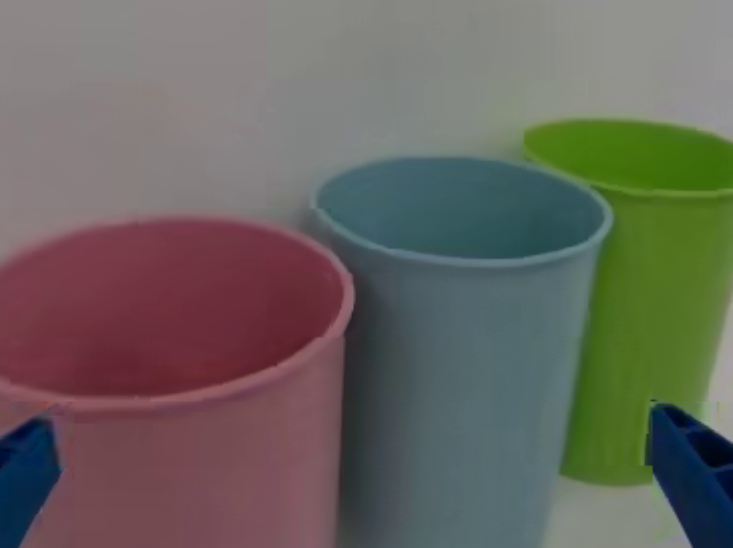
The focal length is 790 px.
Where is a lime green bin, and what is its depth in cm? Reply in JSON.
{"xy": [683, 219], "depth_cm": 46.9}
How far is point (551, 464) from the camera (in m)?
0.461
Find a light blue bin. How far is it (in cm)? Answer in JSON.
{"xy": [468, 322], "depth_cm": 38.3}
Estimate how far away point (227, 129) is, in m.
0.444
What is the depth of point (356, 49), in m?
0.478
